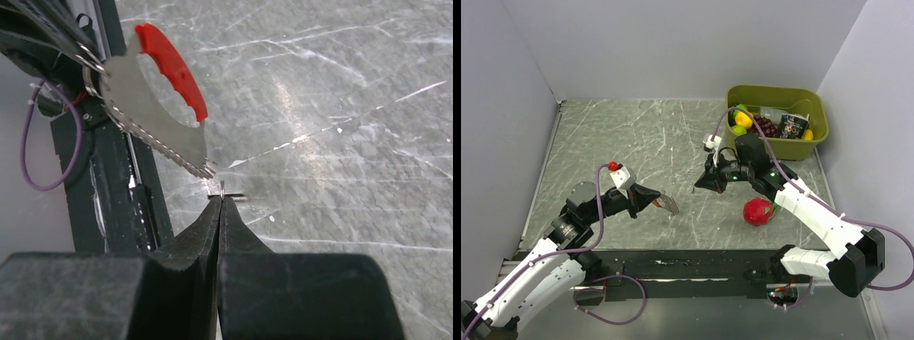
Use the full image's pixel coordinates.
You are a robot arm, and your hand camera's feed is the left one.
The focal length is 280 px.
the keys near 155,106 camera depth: 20.6 centimetres
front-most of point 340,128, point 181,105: Point 340,128
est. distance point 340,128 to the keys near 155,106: 24.7 centimetres
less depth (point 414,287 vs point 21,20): Point 21,20
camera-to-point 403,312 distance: 29.8 centimetres
